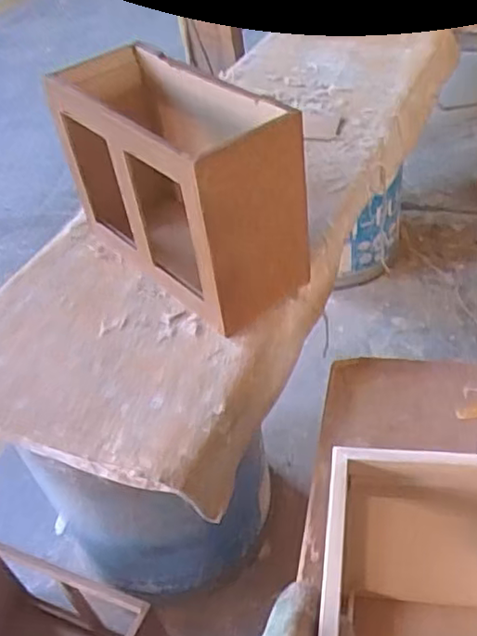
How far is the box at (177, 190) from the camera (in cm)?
72.0
